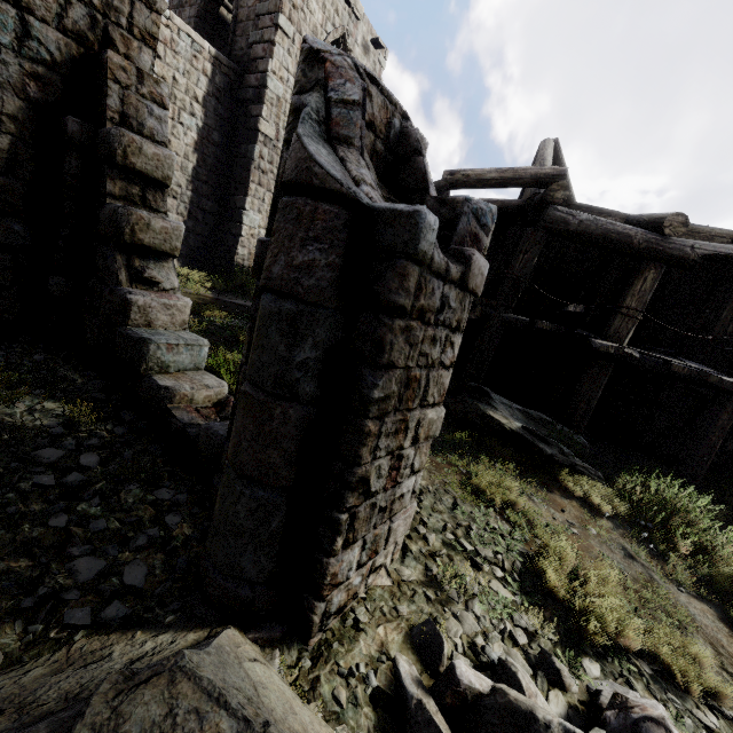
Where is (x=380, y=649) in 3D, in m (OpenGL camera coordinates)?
(0.11, -2.11, -2.72)

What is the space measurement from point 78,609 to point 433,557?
2.92 metres

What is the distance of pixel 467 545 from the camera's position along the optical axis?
4.00 metres

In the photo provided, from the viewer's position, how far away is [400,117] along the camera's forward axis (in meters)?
3.28

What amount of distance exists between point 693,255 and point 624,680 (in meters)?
7.13

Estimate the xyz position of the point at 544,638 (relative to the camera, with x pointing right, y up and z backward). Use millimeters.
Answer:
(1605, -2451, -3303)

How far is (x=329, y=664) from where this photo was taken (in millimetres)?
2516

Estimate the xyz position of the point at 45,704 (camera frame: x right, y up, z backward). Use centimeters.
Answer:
(-152, -161, -174)

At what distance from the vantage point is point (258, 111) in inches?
457

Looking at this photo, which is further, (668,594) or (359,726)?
(668,594)

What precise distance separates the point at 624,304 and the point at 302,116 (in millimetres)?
7459

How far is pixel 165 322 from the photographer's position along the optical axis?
4789mm

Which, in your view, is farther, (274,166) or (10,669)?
(274,166)

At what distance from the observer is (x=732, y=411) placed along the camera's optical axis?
23.0ft

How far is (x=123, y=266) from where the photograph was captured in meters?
4.62

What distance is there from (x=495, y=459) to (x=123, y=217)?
6.29 m

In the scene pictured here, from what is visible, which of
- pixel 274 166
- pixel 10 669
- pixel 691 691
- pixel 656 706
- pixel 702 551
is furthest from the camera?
pixel 274 166

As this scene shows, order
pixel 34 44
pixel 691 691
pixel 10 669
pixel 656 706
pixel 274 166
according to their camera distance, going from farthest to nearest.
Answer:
pixel 274 166
pixel 34 44
pixel 691 691
pixel 656 706
pixel 10 669

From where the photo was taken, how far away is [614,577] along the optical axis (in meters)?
4.03

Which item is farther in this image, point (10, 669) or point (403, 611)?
point (403, 611)

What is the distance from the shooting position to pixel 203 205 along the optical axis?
39.8 feet

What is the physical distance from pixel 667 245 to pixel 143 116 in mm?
9020

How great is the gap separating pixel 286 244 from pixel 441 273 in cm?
105
